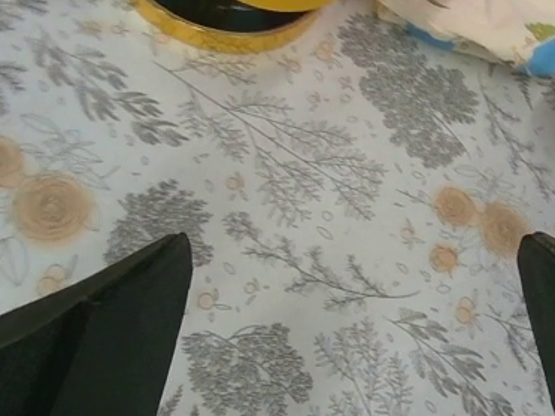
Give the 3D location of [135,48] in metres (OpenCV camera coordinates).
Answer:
(-0.088, -0.100, 0.375)

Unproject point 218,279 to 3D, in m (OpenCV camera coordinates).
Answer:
(-0.033, 0.040, 0.344)

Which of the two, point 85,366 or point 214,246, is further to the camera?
point 214,246

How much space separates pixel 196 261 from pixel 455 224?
0.571 feet

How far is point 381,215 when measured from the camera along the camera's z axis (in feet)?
1.24

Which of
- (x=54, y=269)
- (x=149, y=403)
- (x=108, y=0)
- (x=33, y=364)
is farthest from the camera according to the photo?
(x=108, y=0)

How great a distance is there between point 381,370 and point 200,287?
117mm

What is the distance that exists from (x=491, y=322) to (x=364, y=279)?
0.303 feet

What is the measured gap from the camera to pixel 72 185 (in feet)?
1.12

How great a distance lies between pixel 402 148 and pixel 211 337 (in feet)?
0.58

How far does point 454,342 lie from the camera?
36.4 cm

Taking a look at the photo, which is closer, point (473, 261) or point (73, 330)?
point (73, 330)

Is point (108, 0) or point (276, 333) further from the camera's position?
point (108, 0)

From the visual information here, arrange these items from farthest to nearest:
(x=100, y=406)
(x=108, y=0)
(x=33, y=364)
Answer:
1. (x=108, y=0)
2. (x=100, y=406)
3. (x=33, y=364)

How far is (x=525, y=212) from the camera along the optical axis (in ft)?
1.33

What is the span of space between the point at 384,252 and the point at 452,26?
158 millimetres

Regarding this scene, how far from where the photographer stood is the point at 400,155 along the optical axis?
0.40 m

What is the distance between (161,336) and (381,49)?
335 millimetres

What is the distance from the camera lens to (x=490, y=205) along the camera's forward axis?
401 millimetres

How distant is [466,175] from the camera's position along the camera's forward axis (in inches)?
15.89

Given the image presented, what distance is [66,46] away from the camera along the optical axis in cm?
36.6

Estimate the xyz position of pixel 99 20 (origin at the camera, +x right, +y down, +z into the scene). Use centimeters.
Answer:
(-11.1, -11.8, 37.5)

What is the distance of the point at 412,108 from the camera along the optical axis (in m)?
0.41
